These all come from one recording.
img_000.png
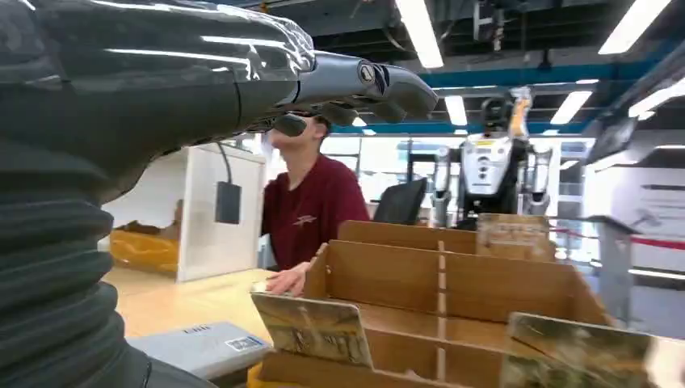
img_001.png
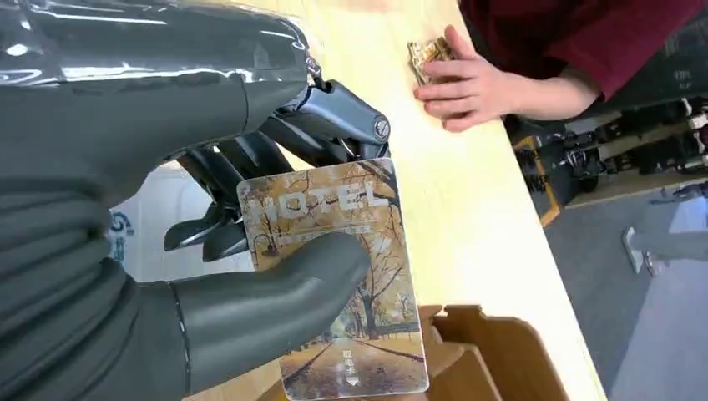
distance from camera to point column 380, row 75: 397mm
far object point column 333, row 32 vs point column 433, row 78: point column 433, row 78
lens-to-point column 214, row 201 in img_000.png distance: 658mm
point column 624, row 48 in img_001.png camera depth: 472mm
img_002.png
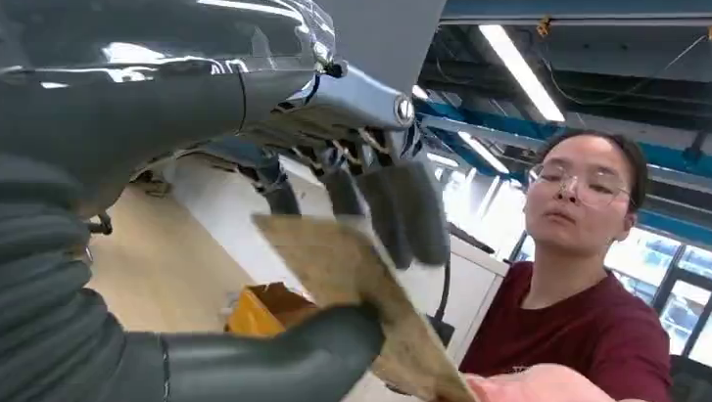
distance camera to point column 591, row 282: 597mm
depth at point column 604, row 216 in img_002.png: 563mm
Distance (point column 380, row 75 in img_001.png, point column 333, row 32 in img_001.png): 67mm
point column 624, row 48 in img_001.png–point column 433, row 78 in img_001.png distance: 273mm
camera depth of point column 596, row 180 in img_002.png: 564mm
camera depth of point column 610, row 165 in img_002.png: 558mm
